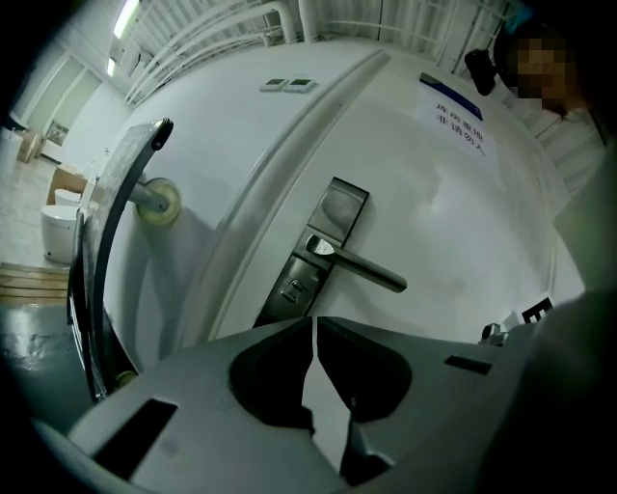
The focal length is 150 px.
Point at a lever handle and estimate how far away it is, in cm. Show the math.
Position in the image: (318, 246)
Edges: (306, 240), (405, 288)
Size in the image = sqrt((405 - 306)**2 + (288 - 240)**2) = 110 px
Real size ~ 13.1 cm
Distance = focal length * real size / size in the image = 150 * 13.1 / 110 = 17.9 cm
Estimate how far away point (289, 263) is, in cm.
22.3
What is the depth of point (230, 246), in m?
0.260
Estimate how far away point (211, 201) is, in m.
0.304
